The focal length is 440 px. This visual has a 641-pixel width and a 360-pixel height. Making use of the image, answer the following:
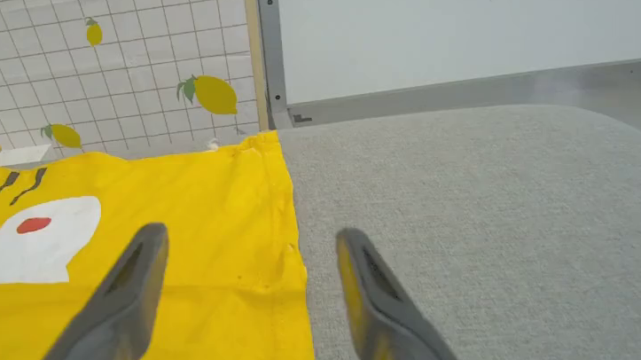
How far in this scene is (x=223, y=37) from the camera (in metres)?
0.826

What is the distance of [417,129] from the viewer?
413 mm

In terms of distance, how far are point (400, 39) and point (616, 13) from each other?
503 millimetres

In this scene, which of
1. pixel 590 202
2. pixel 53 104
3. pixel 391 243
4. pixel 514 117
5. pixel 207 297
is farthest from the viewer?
pixel 53 104

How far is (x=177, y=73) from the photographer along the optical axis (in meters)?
0.847

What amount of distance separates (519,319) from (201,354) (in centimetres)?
15.7

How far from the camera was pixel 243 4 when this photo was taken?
2.638 feet

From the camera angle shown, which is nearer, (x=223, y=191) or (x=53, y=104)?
(x=223, y=191)

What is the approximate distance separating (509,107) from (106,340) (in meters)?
0.459

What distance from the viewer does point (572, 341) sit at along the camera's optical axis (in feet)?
0.738

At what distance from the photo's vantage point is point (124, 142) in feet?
2.974

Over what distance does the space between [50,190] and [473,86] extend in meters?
1.100

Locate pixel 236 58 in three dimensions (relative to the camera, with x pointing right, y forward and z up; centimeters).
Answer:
(-16.3, 85.4, 23.7)

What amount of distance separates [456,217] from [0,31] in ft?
2.830

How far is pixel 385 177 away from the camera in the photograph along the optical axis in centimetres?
33.7

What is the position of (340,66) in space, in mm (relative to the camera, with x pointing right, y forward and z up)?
(47, 1096, 271)

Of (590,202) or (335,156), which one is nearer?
(590,202)

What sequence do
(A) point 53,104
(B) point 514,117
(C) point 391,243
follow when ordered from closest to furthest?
(C) point 391,243
(B) point 514,117
(A) point 53,104

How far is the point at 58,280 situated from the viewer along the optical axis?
24.0 cm

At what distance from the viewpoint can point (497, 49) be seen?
1146 mm

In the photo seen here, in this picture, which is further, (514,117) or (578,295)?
(514,117)

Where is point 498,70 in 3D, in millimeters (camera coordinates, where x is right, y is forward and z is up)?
(429, 1181, 267)

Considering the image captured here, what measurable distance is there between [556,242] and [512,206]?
0.037m
